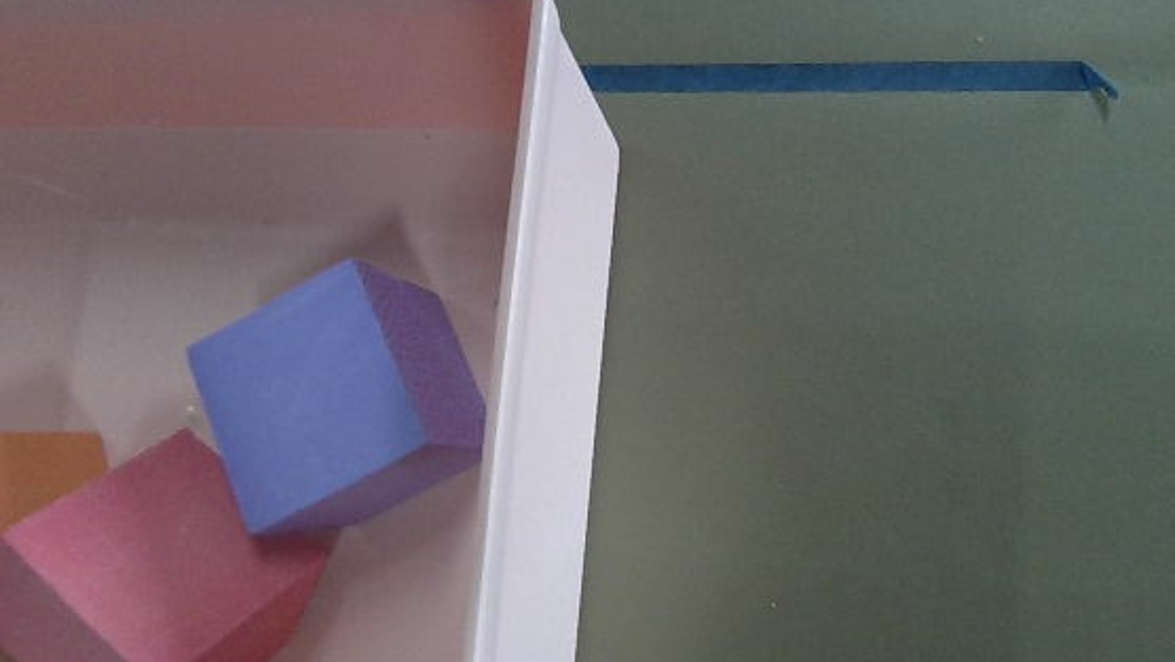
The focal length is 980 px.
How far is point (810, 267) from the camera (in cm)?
32.6
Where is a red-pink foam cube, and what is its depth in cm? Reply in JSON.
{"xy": [142, 605], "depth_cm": 27.5}
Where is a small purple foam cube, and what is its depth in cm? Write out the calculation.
Position in the image: (341, 394)
Edges: (220, 447), (459, 346)
Size in the image = √((459 - 220)² + (447 - 346)²) = 259 px
Actual size ≈ 8.1 cm
Depth = focal length · actual size / size in the image = 980 · 8.1 / 259 = 30.6 cm
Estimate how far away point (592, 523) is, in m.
0.329
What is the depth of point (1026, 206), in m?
0.315
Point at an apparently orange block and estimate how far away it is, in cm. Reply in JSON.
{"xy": [45, 464], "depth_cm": 34.2}
